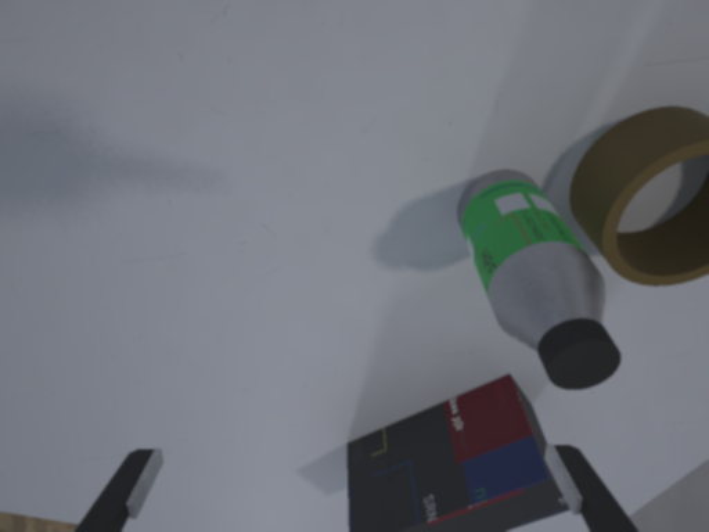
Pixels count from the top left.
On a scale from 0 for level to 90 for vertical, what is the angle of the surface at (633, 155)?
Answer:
about 90°
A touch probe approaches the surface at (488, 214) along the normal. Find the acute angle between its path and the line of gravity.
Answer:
about 90°
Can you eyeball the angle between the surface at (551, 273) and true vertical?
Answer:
about 27°
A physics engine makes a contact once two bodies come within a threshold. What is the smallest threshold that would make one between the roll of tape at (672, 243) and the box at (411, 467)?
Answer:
about 13 centimetres
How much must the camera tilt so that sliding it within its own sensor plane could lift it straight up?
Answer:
about 54°
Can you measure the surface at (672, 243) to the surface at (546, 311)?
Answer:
about 15 centimetres
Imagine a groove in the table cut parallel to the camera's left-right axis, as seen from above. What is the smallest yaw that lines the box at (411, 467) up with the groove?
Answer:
about 33°
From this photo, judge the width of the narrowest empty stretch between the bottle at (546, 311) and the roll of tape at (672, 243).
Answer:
about 2 centimetres
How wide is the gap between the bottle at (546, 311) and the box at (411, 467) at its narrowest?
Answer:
about 13 centimetres
